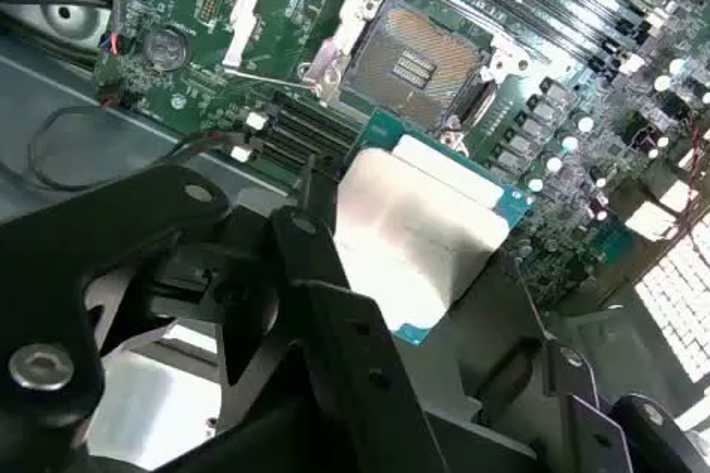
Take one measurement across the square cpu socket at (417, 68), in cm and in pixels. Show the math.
Physical span ≈ 5.4 cm
Edge pixels: (365, 40), (459, 91)
Span in the image = sqrt((459 - 365)^2 + (91 - 40)^2) = 107 px
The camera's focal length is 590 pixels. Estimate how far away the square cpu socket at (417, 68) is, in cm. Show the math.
Distance from the camera = focal length * physical span / span in the image = 590 * 5.4 / 107 = 29.8 cm
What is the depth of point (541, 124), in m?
0.312
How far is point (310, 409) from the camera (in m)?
0.080
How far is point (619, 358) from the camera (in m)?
0.294
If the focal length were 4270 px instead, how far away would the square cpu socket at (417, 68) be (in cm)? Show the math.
Distance from the camera = focal length * physical span / span in the image = 4270 * 5.4 / 107 = 215.5 cm
